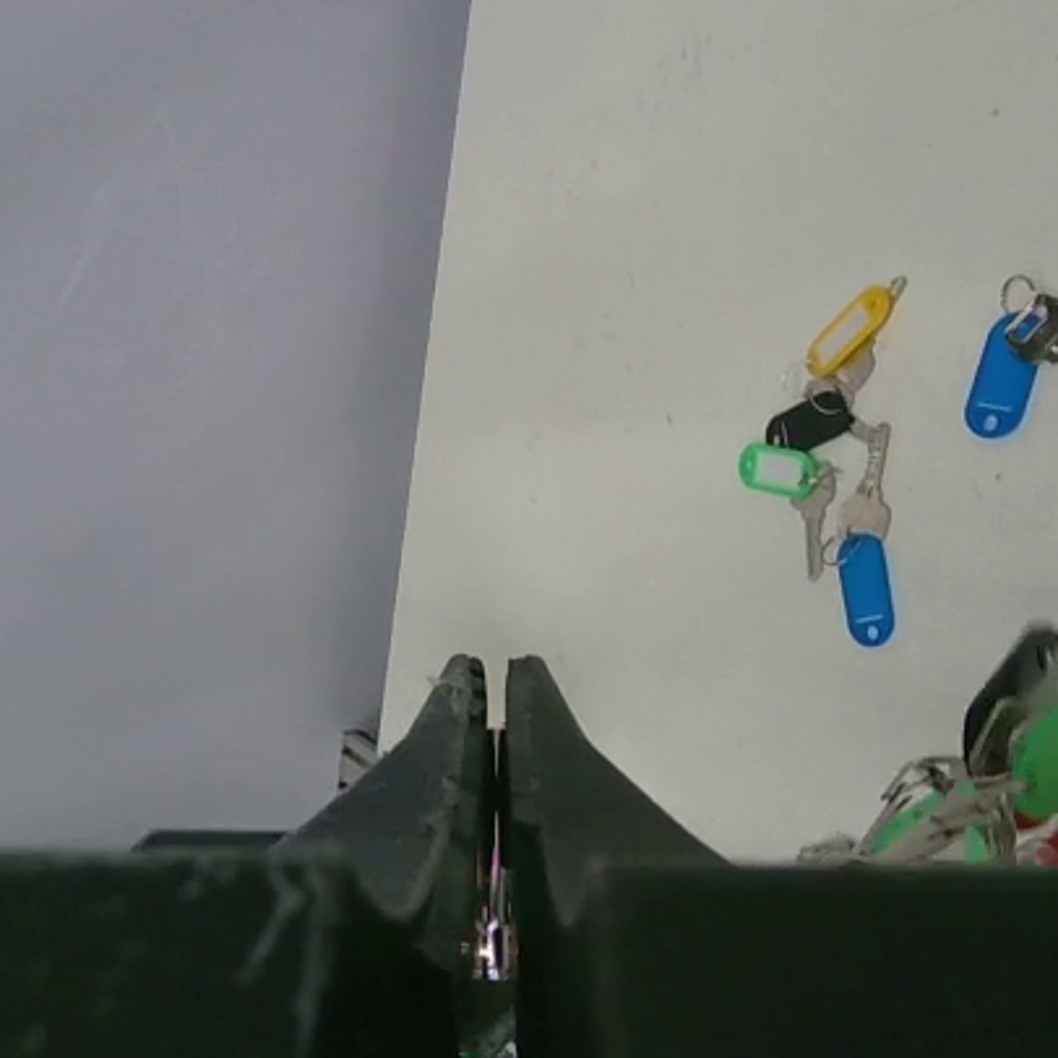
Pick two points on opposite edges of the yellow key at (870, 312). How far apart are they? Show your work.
Actual size ≈ 5.4 cm
Edges: (812, 371), (904, 279)
Size in the image = √((904 - 812)² + (371 - 279)²) = 130 px
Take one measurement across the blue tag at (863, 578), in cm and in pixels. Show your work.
Actual size ≈ 4.7 cm
Edges: (857, 534), (874, 645)
Size in the image = √((874 - 857)² + (645 - 534)²) = 112 px
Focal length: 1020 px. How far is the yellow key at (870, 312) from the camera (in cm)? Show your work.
Depth = focal length × actual size / size in the image = 1020 × 5.4 / 130 = 42.4 cm
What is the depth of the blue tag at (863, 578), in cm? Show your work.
Depth = focal length × actual size / size in the image = 1020 × 4.7 / 112 = 42.8 cm
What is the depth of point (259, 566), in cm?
80.0
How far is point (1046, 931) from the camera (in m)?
0.033
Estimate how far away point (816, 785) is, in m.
0.447
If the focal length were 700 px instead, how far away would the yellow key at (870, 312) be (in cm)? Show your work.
Depth = focal length × actual size / size in the image = 700 × 5.4 / 130 = 29.1 cm
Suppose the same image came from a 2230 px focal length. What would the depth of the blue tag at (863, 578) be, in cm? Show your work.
Depth = focal length × actual size / size in the image = 2230 × 4.7 / 112 = 93.6 cm
